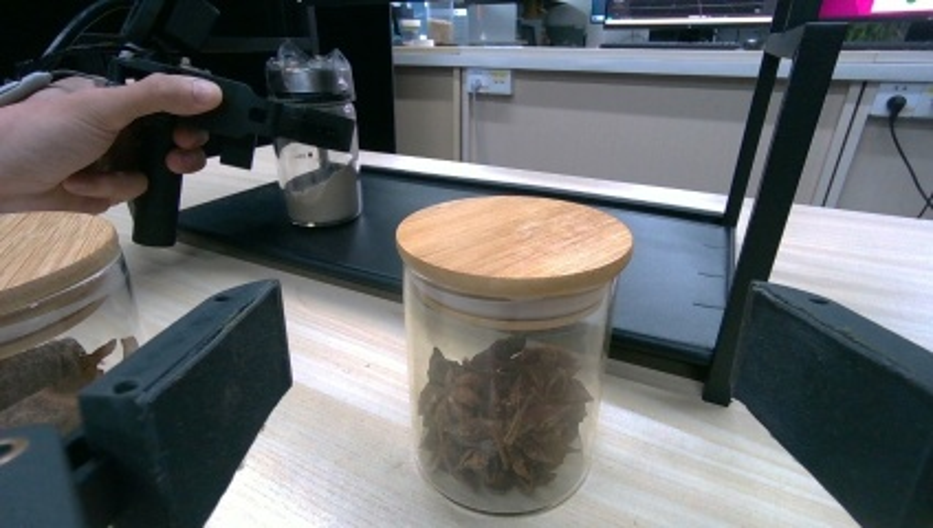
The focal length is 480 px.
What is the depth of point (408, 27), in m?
2.010
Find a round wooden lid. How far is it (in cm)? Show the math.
Pixel: (496, 247)
Endpoints: (399, 247), (630, 247)
Span in pixels = 630 - 399 = 231 px
Real span ≈ 6.1 cm
Depth = focal length · real span / span in pixels = 480 · 6.1 / 231 = 12.7 cm
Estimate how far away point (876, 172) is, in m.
1.271
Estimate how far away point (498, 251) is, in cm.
12.3
